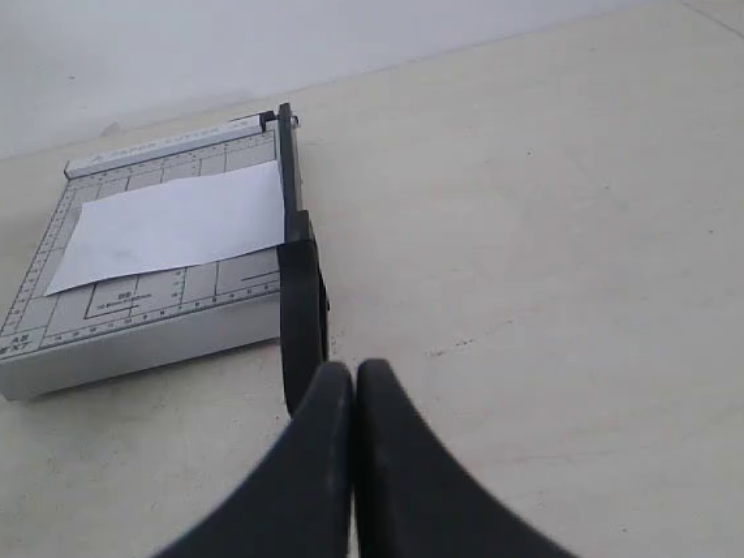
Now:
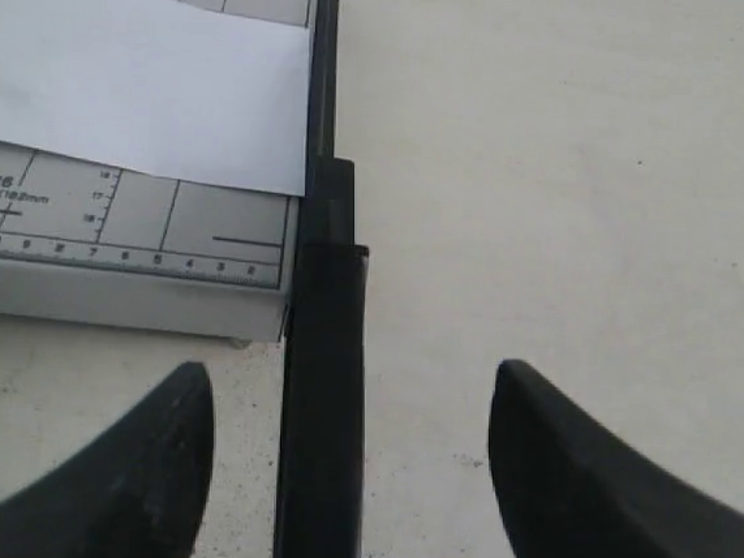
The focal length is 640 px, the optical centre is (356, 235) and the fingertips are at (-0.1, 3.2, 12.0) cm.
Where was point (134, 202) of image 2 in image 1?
[196, 279]
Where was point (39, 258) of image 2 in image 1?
[153, 320]
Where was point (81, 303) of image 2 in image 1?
[183, 342]
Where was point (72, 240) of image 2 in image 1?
[167, 307]
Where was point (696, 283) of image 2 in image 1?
[580, 207]
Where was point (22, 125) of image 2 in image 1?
[128, 266]
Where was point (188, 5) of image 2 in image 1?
[204, 176]
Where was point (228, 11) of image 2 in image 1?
[228, 169]
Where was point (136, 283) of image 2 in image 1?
[206, 315]
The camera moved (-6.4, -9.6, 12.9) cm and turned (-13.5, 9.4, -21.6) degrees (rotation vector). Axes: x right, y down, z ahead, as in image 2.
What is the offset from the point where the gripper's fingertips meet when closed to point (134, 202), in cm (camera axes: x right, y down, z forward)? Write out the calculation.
Match in image 1: (196, 279)
Lens distortion: small
Without the rotation = (196, 279) rotated by (13.5, -9.4, 21.6) degrees = (99, 40)
Shift in y = 40 - 202 = -162 px
Pixels from centre = 40 - 235 = -195 px
Depth = (focal length * move down - pixels from centre * move ahead) / shift = (640 * (-9.6) - (-195) * 12.9) / (-162) = (-6144 - (-2515.5)) / (-162) = -3628.5 / (-162) = 22.4 cm
Right of the camera = (x - centre x) * depth / focal length = (134 - 356) * 22.4 / 640 = -7.8 cm
Down from the camera = (y - centre y) * depth / focal length = (202 - 235) * 22.4 / 640 = -1.2 cm
Offset = (right, down, depth) - fingertips = (-7.8, -1.2, 22.4) - (-0.1, 3.2, 12.0) = (-7.7, -4.4, 10.4) cm
Between the fingers? no
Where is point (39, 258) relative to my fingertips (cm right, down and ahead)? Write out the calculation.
Match in image 1: (153, 320)
Lens distortion: small
Without the rotation = (153, 320) rotated by (13.5, -9.4, 21.6) degrees = (39, 64)
Shift in y = 64 - 258 = -194 px
Pixels from centre = 64 - 235 = -171 px
Depth = (focal length * move down - pixels from centre * move ahead) / shift = (640 * (-9.6) - (-171) * 12.9) / (-194) = (-6144 - (-2205.9)) / (-194) = -3938.1 / (-194) = 20.3 cm
Right of the camera: about -9.9 cm
Down from the camera: about 0.7 cm
Offset = (right, down, depth) - fingertips = (-9.9, 0.7, 20.3) - (-0.1, 3.2, 12.0) = (-9.8, -2.5, 8.3) cm
Between the fingers? no
